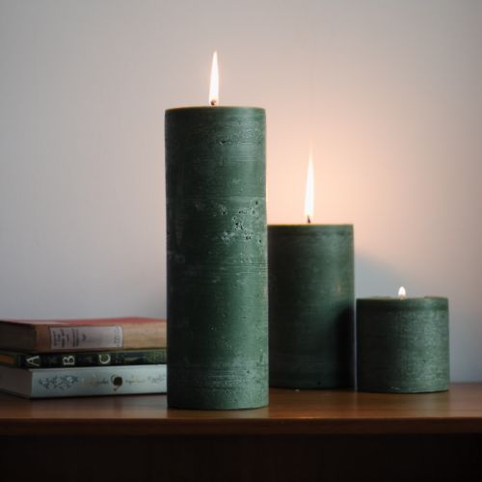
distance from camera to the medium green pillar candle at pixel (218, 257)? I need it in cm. 116.1
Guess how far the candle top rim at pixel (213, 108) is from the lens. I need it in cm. 116.2
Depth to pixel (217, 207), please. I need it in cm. 116.1
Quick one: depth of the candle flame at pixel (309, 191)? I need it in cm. 136.3
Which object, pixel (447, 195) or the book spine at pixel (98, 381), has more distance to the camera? pixel (447, 195)
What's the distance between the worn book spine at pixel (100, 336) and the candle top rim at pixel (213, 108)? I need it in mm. 246
